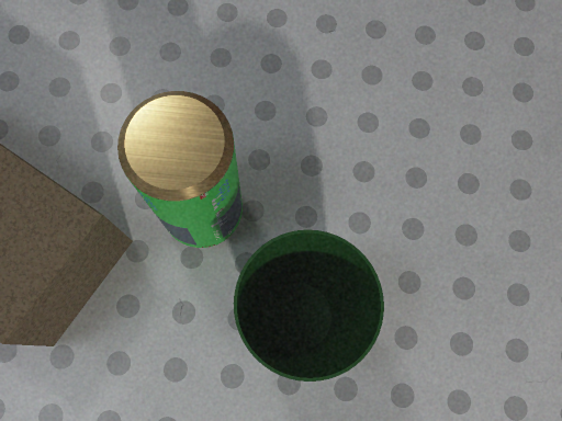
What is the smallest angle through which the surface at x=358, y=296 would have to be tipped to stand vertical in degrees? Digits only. 6
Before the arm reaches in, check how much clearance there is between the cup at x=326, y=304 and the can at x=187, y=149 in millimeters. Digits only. 31
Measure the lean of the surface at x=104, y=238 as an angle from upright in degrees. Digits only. 0
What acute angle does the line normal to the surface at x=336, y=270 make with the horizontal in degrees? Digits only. 8
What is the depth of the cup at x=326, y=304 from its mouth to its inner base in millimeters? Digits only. 101
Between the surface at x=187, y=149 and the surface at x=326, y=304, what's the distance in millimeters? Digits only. 161
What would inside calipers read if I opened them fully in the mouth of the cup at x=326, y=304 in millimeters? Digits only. 68
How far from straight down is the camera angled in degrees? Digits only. 13
